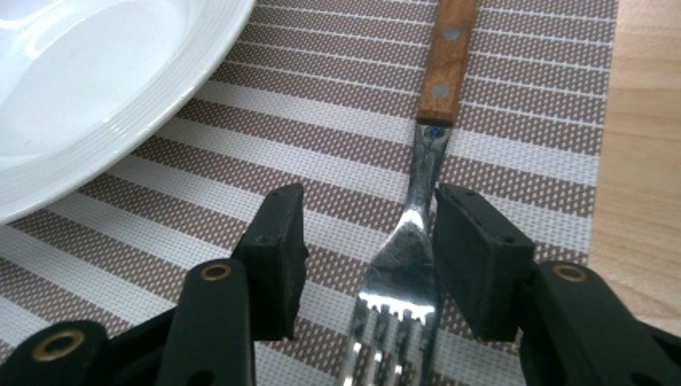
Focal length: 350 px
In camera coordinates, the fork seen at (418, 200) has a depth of 10.3 cm.
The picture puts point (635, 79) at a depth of 11.8 cm.
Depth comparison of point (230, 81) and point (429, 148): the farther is point (230, 81).
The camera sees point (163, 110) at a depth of 10.6 cm.
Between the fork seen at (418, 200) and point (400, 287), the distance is 2.7 cm.
